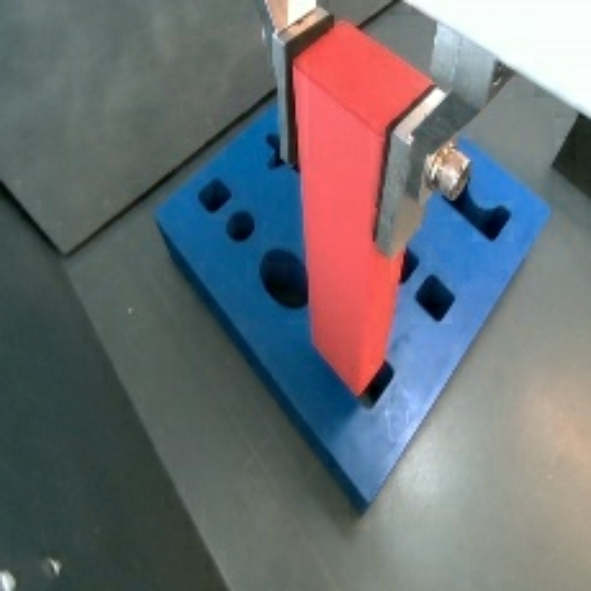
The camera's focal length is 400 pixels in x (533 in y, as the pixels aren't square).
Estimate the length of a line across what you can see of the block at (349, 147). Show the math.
True span ≈ 14.6 cm
Edges: (317, 349), (368, 37)
Span in pixels = √((368 − 317)² + (349 − 37)²) = 316 px
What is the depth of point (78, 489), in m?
0.210
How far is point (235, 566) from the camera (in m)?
0.267
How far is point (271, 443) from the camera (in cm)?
30.0
